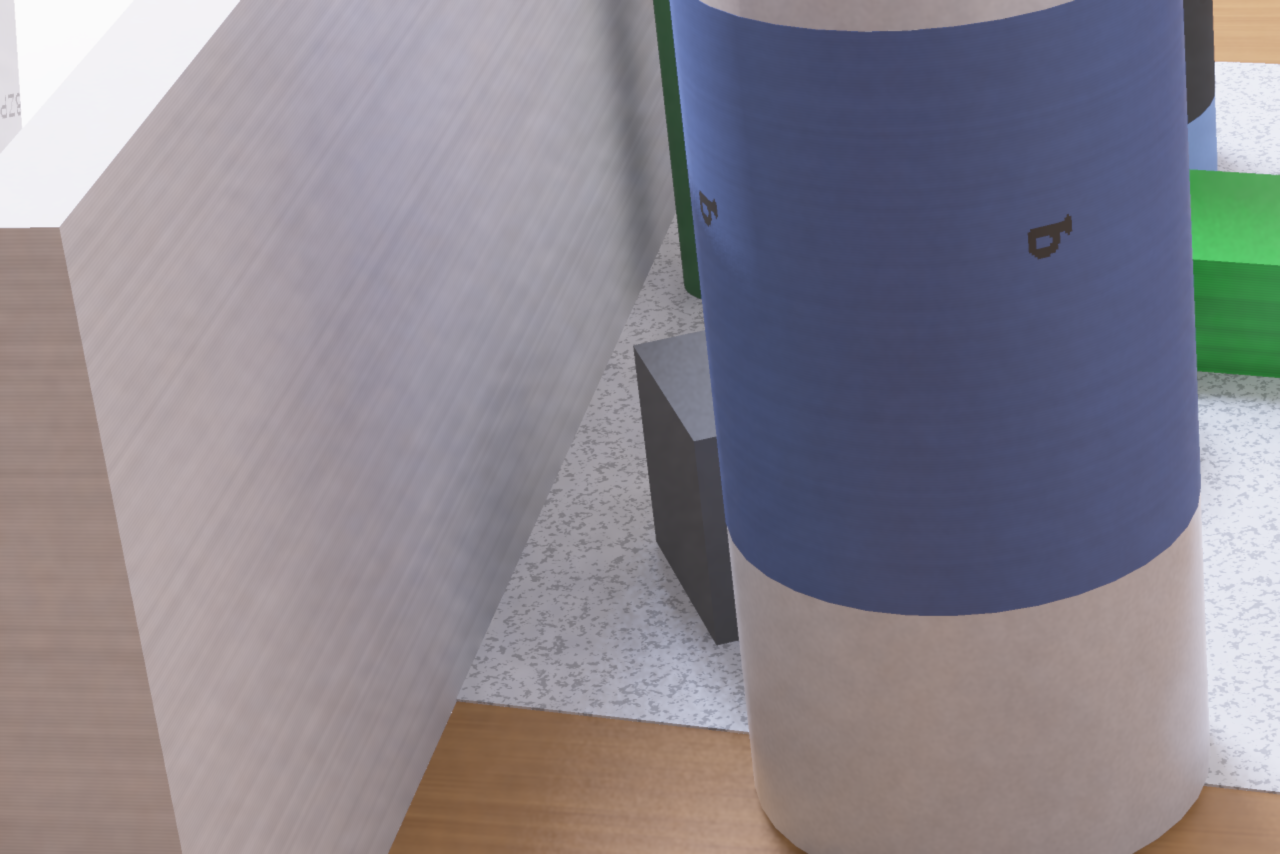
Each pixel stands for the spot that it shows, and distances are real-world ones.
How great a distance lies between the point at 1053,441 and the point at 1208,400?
0.467 feet

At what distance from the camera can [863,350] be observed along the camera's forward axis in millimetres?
415

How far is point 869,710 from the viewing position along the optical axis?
1.442 ft

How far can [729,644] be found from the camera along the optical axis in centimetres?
50.7

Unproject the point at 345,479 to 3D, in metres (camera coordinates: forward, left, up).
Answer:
(0.452, 0.037, -0.007)

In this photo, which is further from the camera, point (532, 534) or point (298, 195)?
point (532, 534)

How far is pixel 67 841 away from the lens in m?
0.40

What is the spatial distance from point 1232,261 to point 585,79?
107mm

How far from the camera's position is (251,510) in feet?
1.37

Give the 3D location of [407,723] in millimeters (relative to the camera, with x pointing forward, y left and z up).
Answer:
(478, 31, -40)

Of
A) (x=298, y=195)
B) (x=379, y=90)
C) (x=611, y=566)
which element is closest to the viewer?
(x=298, y=195)

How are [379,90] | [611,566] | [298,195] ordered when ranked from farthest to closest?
[611,566], [379,90], [298,195]

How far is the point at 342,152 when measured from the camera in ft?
1.48

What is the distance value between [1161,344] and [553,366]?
149 mm

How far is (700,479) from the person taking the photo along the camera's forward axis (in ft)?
1.62

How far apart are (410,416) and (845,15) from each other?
0.356 ft

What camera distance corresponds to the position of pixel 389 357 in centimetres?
47.0

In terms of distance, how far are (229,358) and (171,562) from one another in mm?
29

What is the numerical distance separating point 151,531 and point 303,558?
0.171 ft

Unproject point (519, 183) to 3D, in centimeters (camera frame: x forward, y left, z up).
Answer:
(53.5, 1.8, 3.6)

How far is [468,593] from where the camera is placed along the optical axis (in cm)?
50.8

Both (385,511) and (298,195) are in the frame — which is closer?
(298,195)
